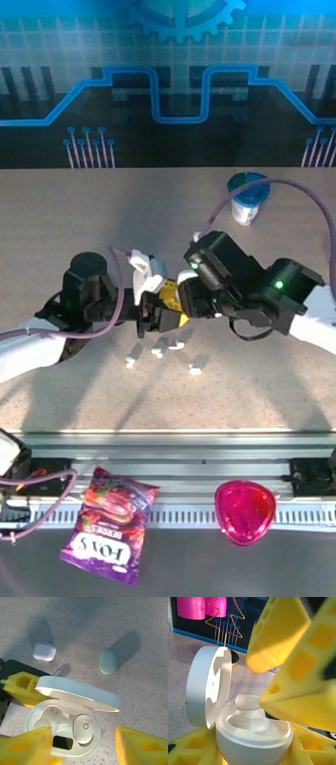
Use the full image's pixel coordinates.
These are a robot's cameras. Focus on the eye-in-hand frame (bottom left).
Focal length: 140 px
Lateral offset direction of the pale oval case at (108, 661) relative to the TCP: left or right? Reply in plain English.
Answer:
Compared with the jaws, the pale oval case at (108, 661) is off to the right.
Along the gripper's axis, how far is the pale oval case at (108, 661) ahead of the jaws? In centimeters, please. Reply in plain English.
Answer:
Measured along the approach axis, the fingertips are short of the pale oval case at (108, 661) by 22.9 centimeters.
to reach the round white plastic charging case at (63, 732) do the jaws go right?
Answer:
No
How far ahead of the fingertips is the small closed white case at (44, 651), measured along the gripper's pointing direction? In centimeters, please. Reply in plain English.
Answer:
The axial distance from the jaws to the small closed white case at (44, 651) is 27.2 centimeters.
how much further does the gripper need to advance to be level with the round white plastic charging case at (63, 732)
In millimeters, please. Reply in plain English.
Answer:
To be level with the round white plastic charging case at (63, 732), the gripper must still advance 7 millimeters.
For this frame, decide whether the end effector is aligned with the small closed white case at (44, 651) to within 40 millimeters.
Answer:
No
